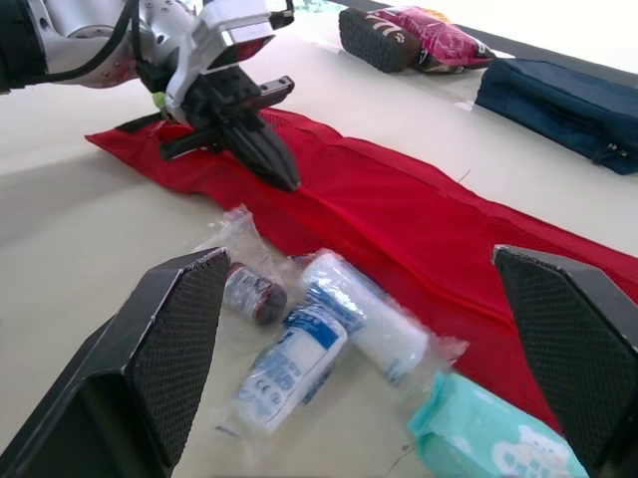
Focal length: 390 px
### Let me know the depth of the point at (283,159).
323 mm.

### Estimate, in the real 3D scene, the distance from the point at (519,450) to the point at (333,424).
87 mm.

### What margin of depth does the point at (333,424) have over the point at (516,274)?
104 mm.

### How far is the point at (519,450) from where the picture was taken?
175 mm.

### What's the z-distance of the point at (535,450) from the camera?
175 mm.

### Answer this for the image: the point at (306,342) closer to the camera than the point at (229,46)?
Yes.

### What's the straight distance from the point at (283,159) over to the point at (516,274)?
254 mm.

